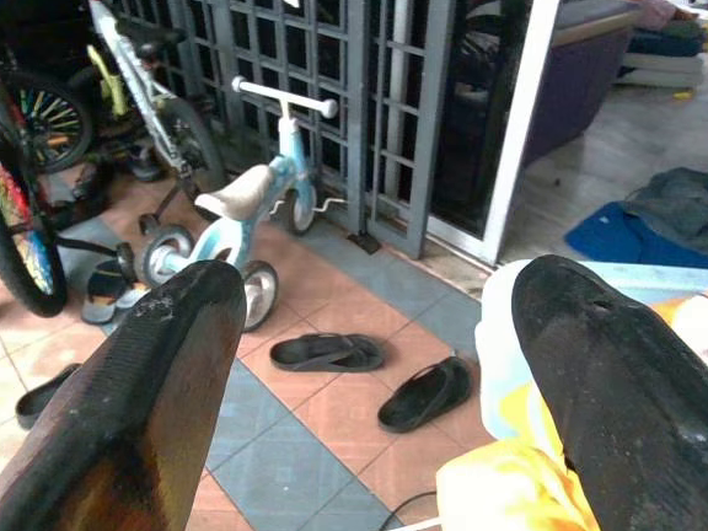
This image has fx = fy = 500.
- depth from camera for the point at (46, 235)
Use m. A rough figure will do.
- That's 1.14 m.
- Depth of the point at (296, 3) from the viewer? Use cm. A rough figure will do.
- Close to 118 cm.
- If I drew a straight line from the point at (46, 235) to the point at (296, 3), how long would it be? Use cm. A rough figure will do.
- Best guess: 80 cm.
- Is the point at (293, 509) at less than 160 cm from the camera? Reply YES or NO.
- YES
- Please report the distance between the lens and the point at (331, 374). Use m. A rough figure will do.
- Estimated at 1.04 m.
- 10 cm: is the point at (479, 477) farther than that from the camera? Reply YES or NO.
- YES
